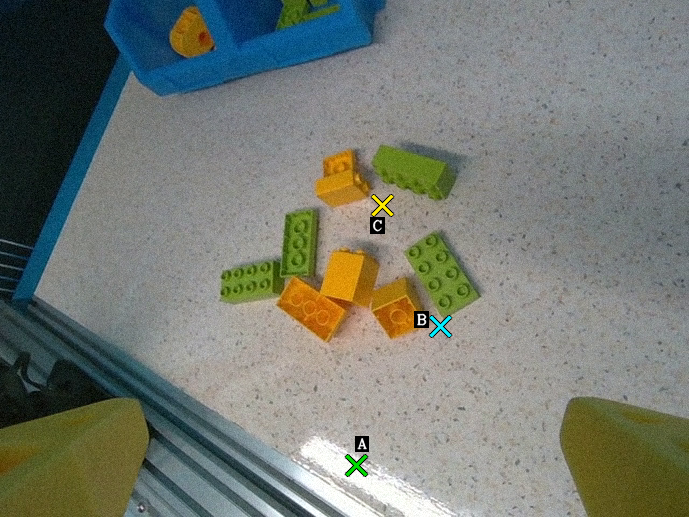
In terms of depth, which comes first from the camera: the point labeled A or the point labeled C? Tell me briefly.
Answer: The point labeled A is closer to the camera.
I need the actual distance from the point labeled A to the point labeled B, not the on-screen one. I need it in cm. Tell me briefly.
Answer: Around 12.7 cm.
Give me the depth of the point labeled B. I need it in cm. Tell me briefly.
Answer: Maybe 32.7 cm.
